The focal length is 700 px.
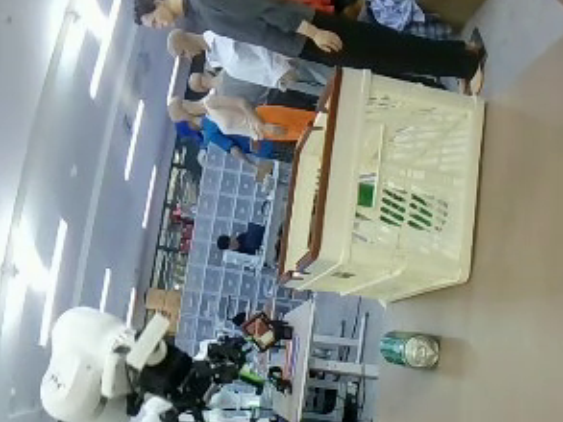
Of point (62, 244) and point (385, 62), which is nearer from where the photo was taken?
point (385, 62)

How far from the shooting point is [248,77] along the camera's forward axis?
3738mm

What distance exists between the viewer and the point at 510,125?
82.2cm

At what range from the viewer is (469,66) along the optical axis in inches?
123.65

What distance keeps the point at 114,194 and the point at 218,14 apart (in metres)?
3.023

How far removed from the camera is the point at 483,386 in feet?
2.510

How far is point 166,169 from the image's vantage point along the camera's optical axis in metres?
6.379

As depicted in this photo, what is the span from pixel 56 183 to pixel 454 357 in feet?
13.598

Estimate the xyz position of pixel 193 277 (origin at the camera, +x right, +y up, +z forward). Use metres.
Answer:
(-0.744, -0.543, 5.800)

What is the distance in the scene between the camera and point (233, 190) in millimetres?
6008

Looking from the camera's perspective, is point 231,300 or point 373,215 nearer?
point 373,215

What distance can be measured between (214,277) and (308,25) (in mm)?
3110

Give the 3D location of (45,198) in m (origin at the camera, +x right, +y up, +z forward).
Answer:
(-1.533, 0.114, 4.383)

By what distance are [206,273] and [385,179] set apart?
16.552ft

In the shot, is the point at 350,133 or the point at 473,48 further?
the point at 473,48

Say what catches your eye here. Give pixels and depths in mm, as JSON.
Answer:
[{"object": "basket", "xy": [391, 185], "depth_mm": 853}, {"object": "can", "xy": [410, 351], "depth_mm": 1020}]

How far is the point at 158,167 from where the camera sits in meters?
6.398

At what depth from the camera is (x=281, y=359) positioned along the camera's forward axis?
3812 mm
